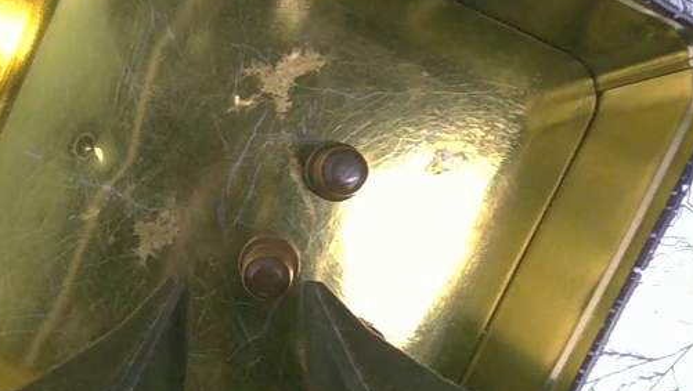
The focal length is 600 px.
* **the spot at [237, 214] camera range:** 16.2 cm
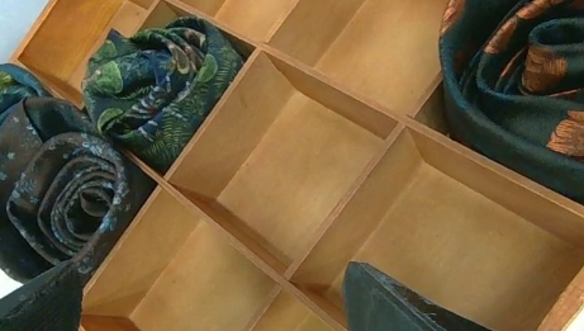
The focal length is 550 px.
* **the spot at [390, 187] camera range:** 25.9 cm
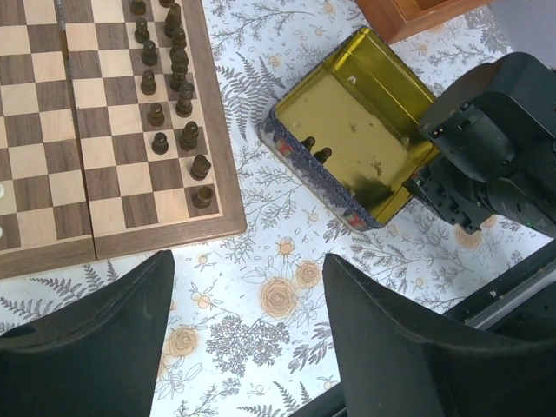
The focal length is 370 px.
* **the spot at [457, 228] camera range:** 47.7 cm
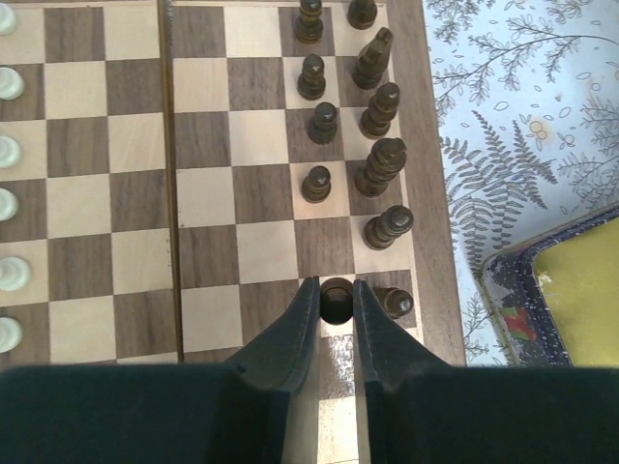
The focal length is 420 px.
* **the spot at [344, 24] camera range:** 23.8 cm
